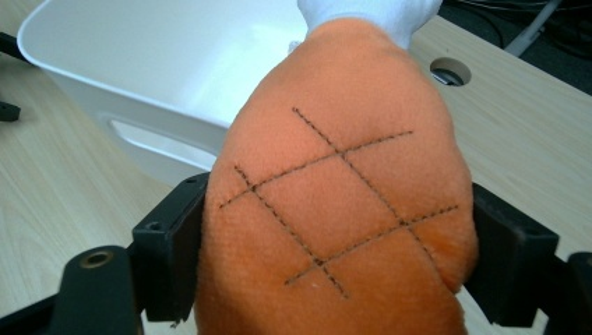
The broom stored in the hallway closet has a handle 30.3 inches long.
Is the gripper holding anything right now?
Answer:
Yes, it is holding an orange plush object with a white end.
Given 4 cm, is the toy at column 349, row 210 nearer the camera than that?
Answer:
No
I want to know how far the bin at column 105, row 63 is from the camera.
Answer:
22.5 cm
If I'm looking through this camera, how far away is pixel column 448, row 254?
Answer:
6.6 cm
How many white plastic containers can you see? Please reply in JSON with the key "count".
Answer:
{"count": 1}
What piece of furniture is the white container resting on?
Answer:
A light wooden table
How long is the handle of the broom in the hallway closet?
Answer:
30.3 inches
